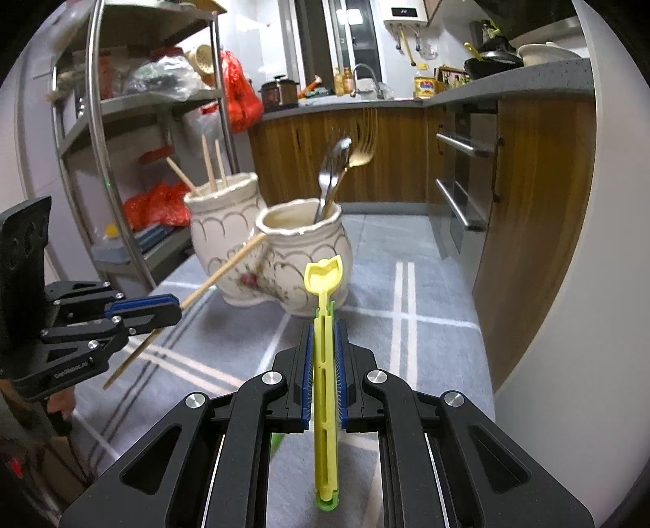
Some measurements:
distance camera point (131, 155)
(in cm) I'd estimate 69.2 centimeters.
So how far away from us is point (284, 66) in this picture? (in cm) 151.2 centimeters, roughly.
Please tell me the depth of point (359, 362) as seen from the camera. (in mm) Somewhere near 91 millimeters.
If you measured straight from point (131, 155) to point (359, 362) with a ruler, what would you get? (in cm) The distance is about 109.7 centimeters.
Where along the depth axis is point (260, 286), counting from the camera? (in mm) It's 246 millimeters away.
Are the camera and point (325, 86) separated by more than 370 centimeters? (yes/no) No
